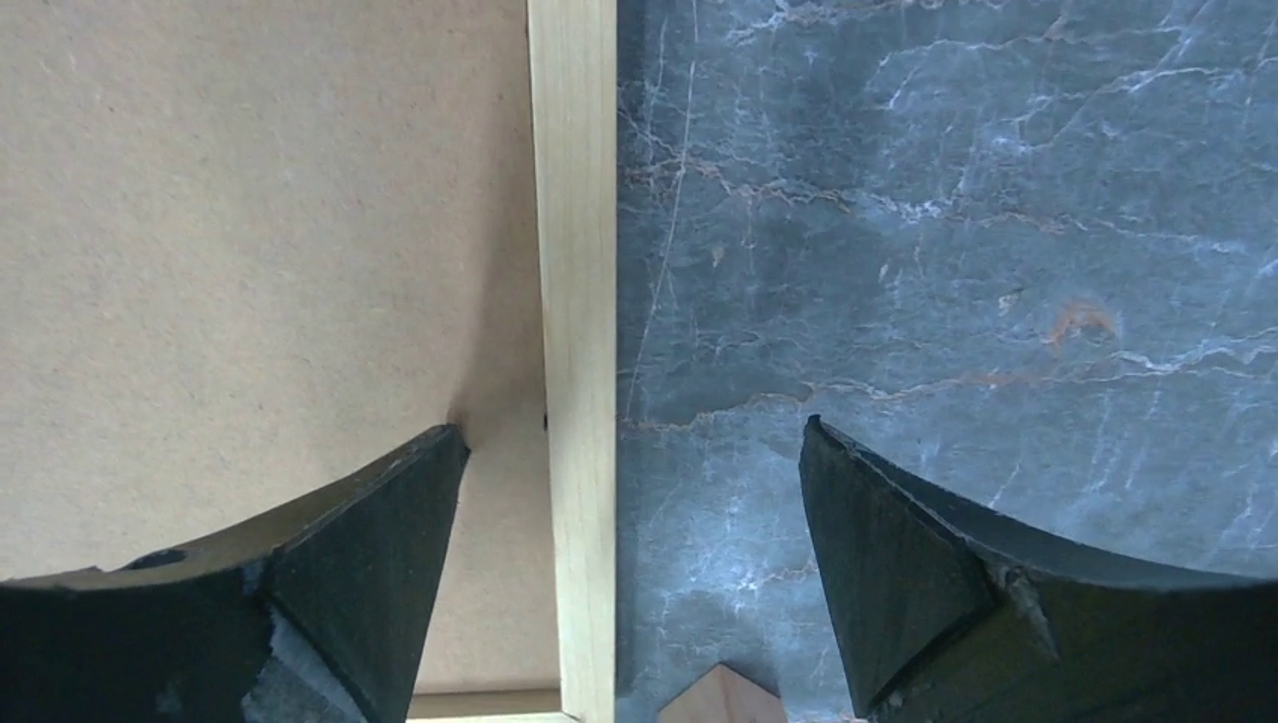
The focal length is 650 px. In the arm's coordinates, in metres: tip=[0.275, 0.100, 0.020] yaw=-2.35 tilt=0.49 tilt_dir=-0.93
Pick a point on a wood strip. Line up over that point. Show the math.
Wood strip: pixel (574, 368)
Where the gripper would land: (625, 410)
Gap right in the picture: about -0.012 m
Gap up in the picture: about 0.016 m
Picture right, in the arm's axes = (cos(yaw), sin(yaw)) = (cos(-2.35), sin(-2.35)) = (-0.703, -0.711)
Picture up, in the arm's axes = (-sin(yaw), cos(yaw)) = (0.711, -0.703)
Move = gap right * picture right + gap up * picture up = -0.012 * (-0.703, -0.711) + 0.016 * (0.711, -0.703) = (0.020, -0.003) m
New position = tip + move = (0.275, 0.100) + (0.020, -0.003) = (0.295, 0.097) m
Distance to move = sqrt(0.020^2 + (-0.003)^2) = 0.02022 m
Lined up before the move (within 0.02 m)? 0.02022 >= 0.02, so no
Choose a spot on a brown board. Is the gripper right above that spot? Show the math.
Brown board: pixel (273, 305)
Where the gripper would land: (625, 410)
Gap right in the picture: about -0.075 m
Gap up in the picture: about 0.031 m
Picture right, in the arm's axes = (cos(yaw), sin(yaw)) = (cos(-2.35), sin(-2.35)) = (-0.703, -0.711)
Picture up, in the arm's axes = (-sin(yaw), cos(yaw)) = (0.711, -0.703)
Move = gap right * picture right + gap up * picture up = -0.075 * (-0.703, -0.711) + 0.031 * (0.711, -0.703) = (0.075, 0.032) m
New position = tip + move = (0.275, 0.100) + (0.075, 0.032) = (0.350, 0.132) m
Distance to move = sqrt(0.075^2 + 0.032^2) = 0.082 m
Lined up (within 0.02 m)? 0.082 >= 0.02, so no
